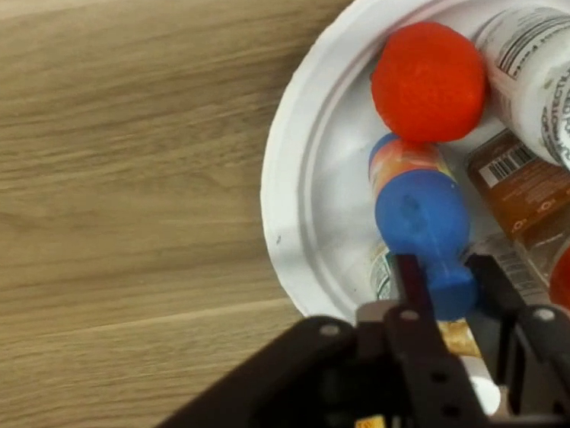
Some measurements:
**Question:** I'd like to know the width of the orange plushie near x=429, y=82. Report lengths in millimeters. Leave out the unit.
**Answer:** 42

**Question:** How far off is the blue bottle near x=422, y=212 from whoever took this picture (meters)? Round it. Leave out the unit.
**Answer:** 0.18

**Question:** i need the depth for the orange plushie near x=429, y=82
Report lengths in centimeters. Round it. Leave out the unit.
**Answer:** 20

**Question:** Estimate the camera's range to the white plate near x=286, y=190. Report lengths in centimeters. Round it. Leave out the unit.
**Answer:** 24

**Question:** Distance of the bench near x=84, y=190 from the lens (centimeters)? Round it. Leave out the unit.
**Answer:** 25

